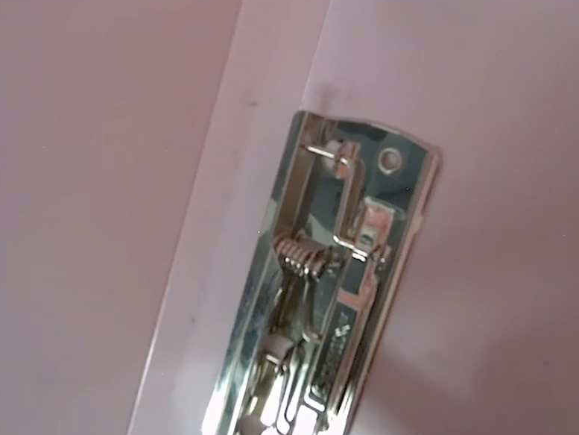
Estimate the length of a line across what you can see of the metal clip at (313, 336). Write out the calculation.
Real span: about 3.3 cm
Opposite edges: (238, 313), (373, 354)
Span in pixels = sqrt((373 - 238)^2 + (354 - 313)^2) = 141 px
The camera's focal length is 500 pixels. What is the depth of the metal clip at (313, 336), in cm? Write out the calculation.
Depth = focal length * real span / span in pixels = 500 * 3.3 / 141 = 11.7 cm
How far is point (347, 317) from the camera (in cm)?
11.4
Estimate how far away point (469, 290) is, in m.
0.110
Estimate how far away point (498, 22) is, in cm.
10.3
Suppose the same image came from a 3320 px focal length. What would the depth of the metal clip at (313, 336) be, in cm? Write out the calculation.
Depth = focal length * real span / span in pixels = 3320 * 3.3 / 141 = 77.7 cm
